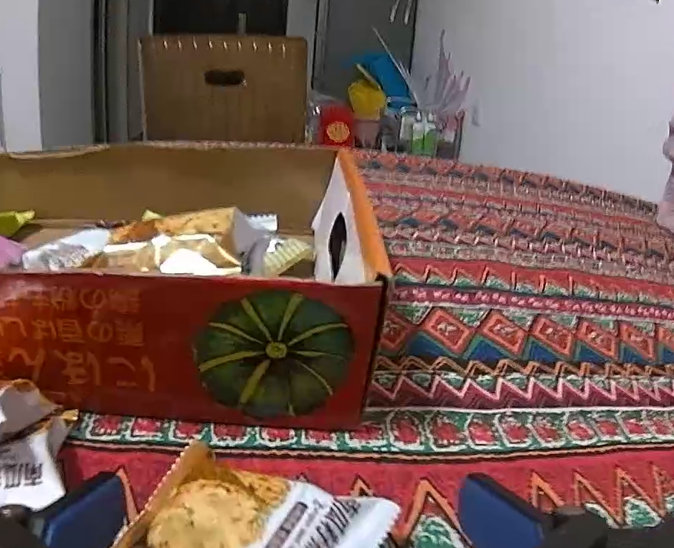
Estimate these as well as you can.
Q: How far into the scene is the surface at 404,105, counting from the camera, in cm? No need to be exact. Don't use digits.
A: two hundred forty-six centimetres
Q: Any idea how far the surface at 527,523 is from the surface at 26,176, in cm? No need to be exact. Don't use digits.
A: forty-two centimetres
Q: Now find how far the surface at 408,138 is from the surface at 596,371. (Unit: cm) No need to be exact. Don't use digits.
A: one hundred eighty-three centimetres
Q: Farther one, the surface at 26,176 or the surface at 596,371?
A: the surface at 26,176
